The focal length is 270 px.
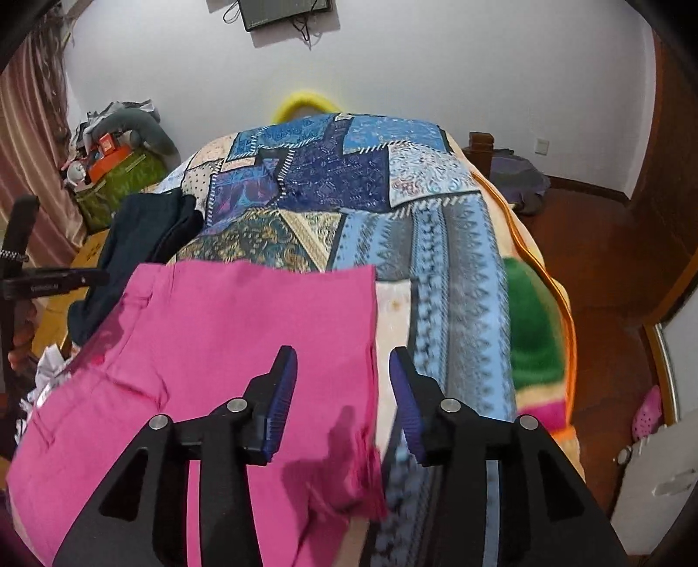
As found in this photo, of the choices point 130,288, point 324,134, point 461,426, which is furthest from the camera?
point 324,134

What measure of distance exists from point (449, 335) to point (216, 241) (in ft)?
0.97

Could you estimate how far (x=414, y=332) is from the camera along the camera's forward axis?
223 millimetres

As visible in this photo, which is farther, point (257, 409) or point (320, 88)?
point (320, 88)

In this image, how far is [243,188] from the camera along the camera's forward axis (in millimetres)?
507

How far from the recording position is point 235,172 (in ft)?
1.73

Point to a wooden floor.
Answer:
[602, 244]

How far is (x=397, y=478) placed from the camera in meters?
0.13

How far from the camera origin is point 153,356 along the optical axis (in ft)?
0.75

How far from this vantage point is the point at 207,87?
3.295 ft

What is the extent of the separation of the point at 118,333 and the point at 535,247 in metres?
0.49

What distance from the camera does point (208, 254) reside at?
0.31 metres

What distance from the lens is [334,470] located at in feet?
0.47

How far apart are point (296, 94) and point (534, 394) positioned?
142.5 centimetres

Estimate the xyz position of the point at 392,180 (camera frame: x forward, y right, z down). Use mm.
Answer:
(366, 76, -159)

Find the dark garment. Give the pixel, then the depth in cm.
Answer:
(144,231), 37.4 cm

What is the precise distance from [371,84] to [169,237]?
1.16 m

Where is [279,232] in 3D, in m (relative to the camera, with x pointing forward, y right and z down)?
(0.320, -0.075, -0.069)

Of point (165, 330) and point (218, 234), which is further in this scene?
point (218, 234)
